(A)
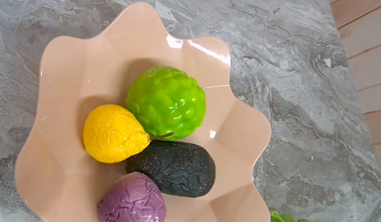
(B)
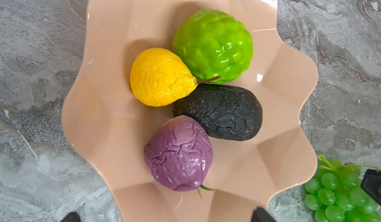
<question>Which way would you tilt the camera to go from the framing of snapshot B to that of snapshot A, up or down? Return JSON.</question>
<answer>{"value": "up"}</answer>
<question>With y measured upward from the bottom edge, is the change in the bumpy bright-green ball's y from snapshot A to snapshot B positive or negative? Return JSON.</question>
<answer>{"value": "positive"}</answer>
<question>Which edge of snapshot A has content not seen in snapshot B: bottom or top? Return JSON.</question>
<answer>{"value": "top"}</answer>
